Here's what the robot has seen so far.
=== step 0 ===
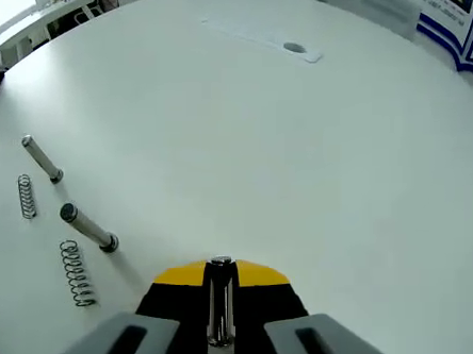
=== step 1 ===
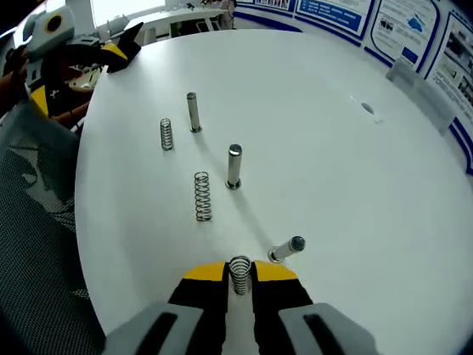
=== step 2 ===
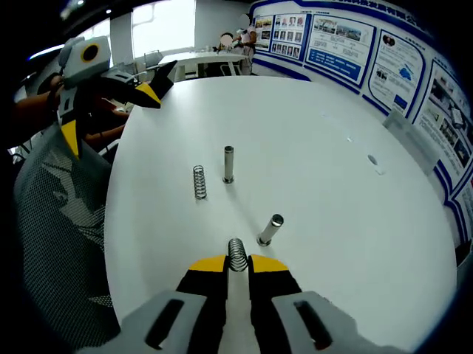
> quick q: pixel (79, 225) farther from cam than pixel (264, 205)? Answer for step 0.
No
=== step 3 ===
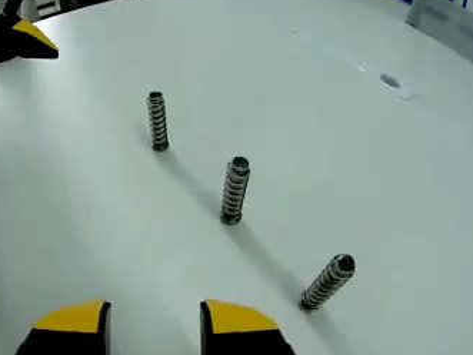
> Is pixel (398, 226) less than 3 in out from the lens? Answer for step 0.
No
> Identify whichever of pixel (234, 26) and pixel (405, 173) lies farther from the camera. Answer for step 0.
pixel (234, 26)
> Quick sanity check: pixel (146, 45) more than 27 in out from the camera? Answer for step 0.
No
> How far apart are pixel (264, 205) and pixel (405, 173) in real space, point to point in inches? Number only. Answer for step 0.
6.6
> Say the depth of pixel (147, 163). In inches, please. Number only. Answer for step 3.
10.5
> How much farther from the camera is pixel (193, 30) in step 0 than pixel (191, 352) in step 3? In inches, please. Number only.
8.2
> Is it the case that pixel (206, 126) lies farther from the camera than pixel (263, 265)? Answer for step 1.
Yes
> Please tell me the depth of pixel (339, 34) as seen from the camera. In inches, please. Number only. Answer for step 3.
22.8
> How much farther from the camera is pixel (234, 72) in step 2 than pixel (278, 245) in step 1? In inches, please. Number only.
61.9
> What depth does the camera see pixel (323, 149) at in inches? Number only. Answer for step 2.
12.0
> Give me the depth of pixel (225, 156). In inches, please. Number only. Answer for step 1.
8.7
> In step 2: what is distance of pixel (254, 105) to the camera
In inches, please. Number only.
16.3
